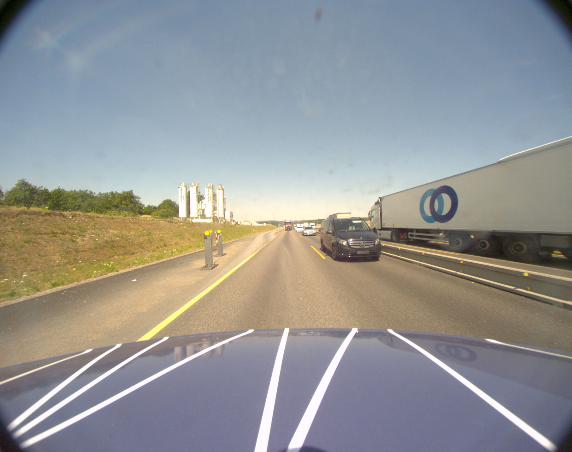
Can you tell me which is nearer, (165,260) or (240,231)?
(165,260)

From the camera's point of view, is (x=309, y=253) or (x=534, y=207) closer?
(x=534, y=207)

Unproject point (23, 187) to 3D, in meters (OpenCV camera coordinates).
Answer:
(-78.39, -12.19, 59.66)

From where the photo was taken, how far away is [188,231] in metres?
24.5

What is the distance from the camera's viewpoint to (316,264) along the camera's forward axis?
8.77 metres

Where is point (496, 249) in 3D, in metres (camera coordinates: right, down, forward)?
(8.37, 0.84, 8.03)

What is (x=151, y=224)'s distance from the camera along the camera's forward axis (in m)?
19.7

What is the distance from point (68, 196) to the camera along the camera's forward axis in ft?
222

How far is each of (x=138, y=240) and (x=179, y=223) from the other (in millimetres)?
10898

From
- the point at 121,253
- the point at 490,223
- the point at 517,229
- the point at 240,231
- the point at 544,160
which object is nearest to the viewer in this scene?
the point at 544,160

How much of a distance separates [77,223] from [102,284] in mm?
9726

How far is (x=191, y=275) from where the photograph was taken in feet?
24.2

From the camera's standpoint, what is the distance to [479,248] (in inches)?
347

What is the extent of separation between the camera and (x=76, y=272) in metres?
8.96

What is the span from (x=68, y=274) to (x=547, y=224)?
59.0ft

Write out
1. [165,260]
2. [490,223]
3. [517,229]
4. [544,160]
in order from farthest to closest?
[165,260] → [490,223] → [517,229] → [544,160]

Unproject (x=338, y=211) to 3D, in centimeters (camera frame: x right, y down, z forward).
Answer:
(880, -295, 3441)

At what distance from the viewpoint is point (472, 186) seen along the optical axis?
898 centimetres

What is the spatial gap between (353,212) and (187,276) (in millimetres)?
31323

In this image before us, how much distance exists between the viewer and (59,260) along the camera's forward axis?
30.7 feet

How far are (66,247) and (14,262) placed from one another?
7.79 feet

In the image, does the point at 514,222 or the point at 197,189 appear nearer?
the point at 514,222

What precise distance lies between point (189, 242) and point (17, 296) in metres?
15.2
